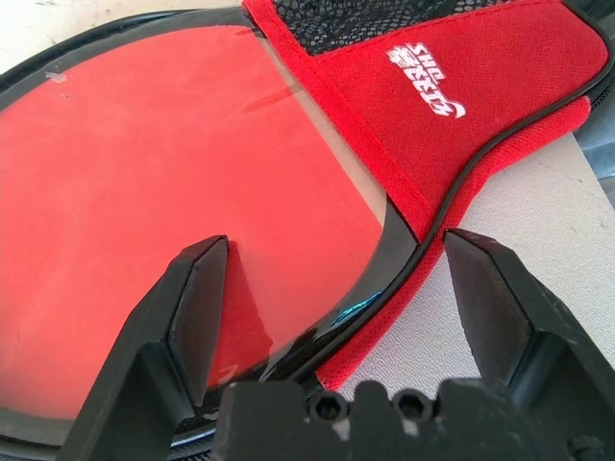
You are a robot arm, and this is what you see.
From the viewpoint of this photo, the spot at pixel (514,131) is 0.143 m away.
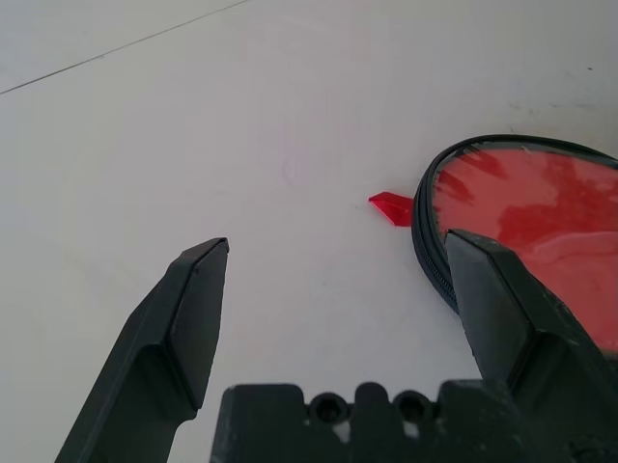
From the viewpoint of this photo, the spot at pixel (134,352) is 0.074 m away.
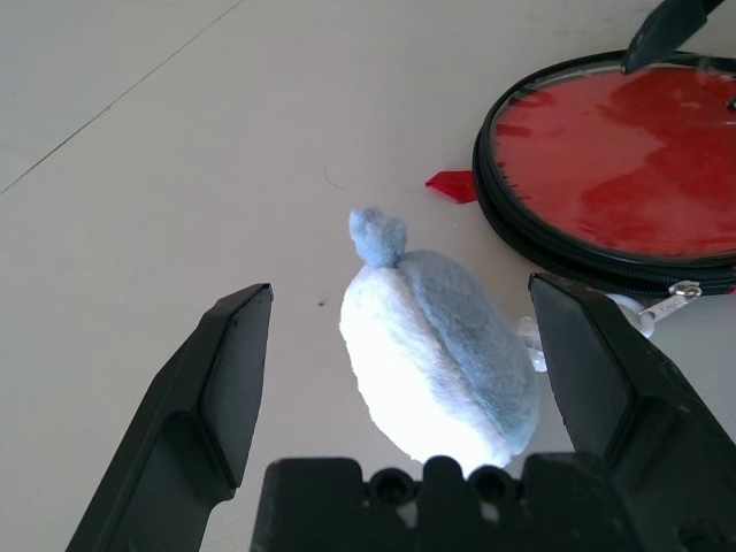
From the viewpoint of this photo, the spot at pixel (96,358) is 0.235 m away.
